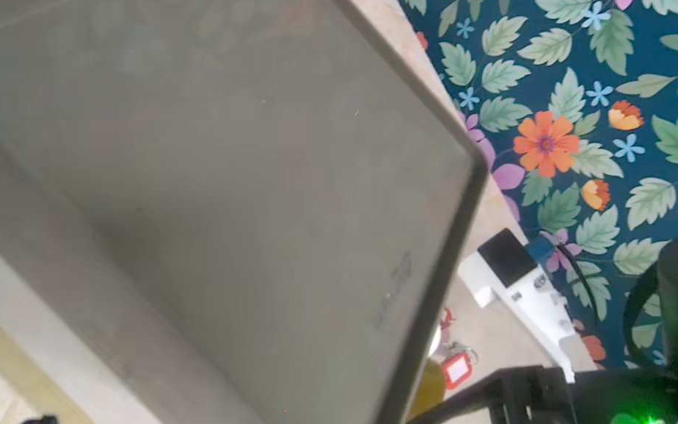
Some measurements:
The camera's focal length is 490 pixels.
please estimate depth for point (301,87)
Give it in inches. 9.1 in
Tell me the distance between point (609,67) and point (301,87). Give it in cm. 58.4 cm
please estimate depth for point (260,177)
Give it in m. 0.195 m
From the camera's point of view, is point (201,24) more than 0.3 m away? No
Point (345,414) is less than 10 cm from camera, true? No
